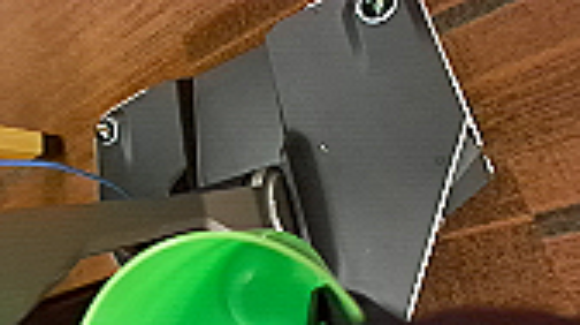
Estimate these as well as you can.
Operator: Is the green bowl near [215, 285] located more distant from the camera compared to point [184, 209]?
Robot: No
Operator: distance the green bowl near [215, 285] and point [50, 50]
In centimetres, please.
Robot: 136.3 cm
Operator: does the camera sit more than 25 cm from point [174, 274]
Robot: No
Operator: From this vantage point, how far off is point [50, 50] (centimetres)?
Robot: 113.3 cm
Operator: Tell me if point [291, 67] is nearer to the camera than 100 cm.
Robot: Yes
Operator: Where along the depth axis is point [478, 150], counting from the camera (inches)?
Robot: 14.5 in
